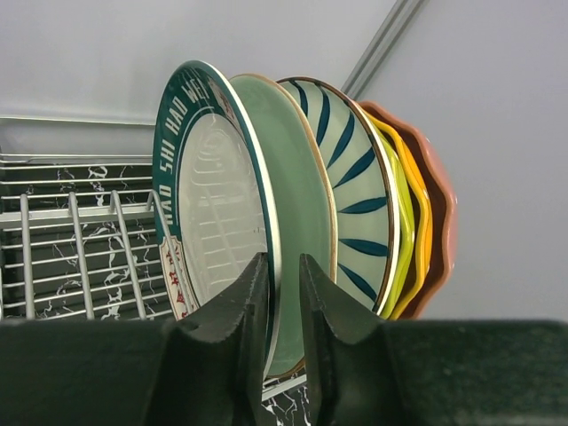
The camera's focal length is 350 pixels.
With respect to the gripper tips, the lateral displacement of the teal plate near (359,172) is 4.3 centimetres to the right.
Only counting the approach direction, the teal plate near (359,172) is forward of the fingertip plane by 6.4 centimetres.
